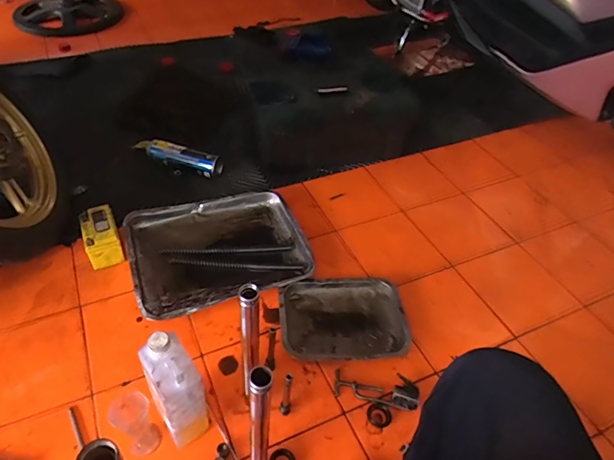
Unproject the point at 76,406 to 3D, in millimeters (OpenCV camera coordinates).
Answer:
(-398, 305, 724)

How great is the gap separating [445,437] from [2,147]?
97.6 cm

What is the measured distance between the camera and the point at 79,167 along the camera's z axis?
1.150 metres

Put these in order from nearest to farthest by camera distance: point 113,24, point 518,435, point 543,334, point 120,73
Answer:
point 518,435
point 543,334
point 120,73
point 113,24

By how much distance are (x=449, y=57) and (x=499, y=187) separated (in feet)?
3.183

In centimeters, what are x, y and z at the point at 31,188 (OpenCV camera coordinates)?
(-66.4, -10.0, 100.4)

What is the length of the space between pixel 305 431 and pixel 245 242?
461 mm

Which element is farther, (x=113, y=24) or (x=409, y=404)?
(x=113, y=24)

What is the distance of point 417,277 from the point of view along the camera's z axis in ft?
3.197

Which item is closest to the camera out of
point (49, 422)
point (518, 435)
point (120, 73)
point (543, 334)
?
point (518, 435)

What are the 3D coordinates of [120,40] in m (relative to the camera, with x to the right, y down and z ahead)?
(-0.783, -0.796, 1.779)

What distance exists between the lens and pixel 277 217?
1072 mm

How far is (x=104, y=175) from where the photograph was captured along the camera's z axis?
1.173 m

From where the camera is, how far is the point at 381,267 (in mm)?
1048

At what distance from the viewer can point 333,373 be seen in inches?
31.84

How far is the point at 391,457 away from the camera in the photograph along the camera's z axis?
0.729 meters

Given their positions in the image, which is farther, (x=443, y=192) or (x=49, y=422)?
(x=443, y=192)

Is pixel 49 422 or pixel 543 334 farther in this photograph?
pixel 543 334

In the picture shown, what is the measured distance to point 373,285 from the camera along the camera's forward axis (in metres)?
0.938

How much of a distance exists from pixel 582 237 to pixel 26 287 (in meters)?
1.327

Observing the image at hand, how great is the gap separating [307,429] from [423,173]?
841mm

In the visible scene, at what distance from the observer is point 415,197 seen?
1.395 metres

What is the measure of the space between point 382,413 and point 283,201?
541 mm
